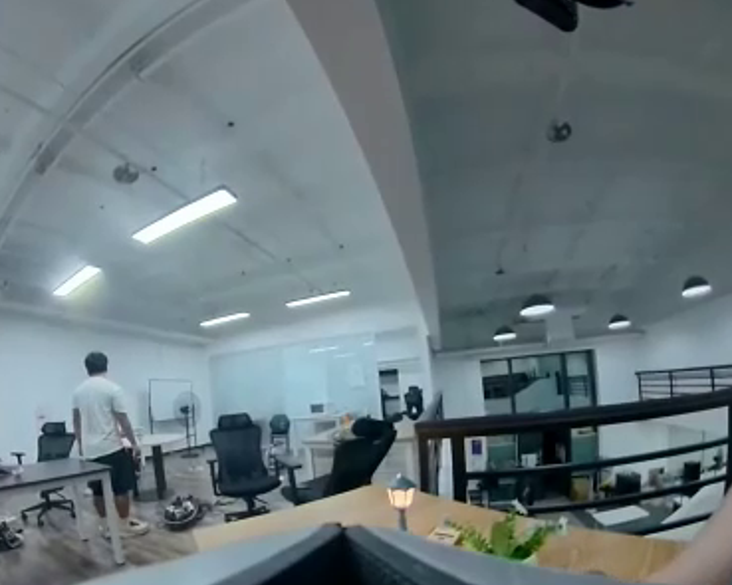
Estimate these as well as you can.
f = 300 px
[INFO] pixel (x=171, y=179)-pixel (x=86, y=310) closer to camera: pixel (x=171, y=179)
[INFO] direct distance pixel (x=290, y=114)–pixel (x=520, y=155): 2.44 metres
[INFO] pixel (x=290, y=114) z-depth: 2.61 metres
